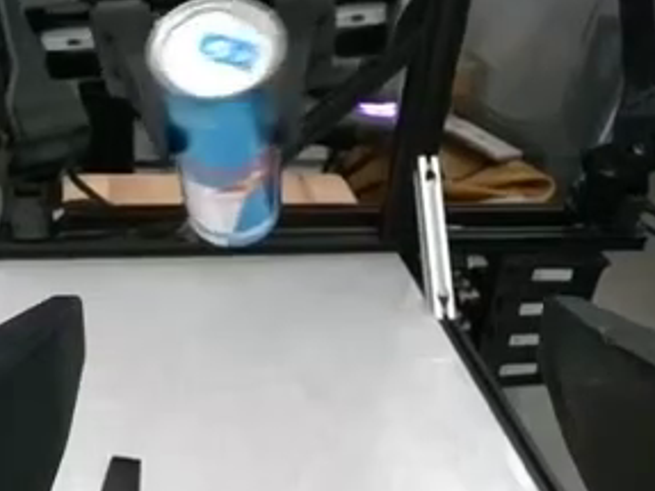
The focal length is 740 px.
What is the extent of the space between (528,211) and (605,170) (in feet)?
0.292

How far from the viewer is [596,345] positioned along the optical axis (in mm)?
97

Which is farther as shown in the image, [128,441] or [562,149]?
[562,149]

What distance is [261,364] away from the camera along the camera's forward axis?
1.946 ft

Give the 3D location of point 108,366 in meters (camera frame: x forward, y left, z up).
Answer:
(0.563, 0.170, -0.094)

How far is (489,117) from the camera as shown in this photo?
134.7 cm

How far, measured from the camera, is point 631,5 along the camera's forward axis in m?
0.706

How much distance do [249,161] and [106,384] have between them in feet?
0.949

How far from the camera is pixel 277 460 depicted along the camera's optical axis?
512 millimetres

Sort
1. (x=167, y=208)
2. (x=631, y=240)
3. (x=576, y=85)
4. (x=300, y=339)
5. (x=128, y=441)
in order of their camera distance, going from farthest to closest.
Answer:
(x=576, y=85), (x=631, y=240), (x=167, y=208), (x=300, y=339), (x=128, y=441)

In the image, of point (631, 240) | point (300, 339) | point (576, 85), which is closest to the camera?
point (300, 339)

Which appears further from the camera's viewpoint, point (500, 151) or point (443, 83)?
point (500, 151)

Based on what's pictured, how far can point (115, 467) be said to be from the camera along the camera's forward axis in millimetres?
267

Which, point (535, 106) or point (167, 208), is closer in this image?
point (167, 208)

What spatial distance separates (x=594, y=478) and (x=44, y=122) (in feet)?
1.948

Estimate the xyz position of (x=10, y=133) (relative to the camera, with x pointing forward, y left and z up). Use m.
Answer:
(0.607, 0.275, 0.096)

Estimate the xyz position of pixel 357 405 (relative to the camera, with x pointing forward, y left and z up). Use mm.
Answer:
(569, -20, -119)

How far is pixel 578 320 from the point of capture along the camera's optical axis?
101 millimetres

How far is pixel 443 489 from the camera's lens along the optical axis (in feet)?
1.688

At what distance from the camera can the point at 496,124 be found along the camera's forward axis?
132.8cm

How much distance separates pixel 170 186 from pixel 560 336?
0.724 meters

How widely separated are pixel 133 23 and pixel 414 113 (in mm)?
390

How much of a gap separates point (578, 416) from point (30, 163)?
608mm
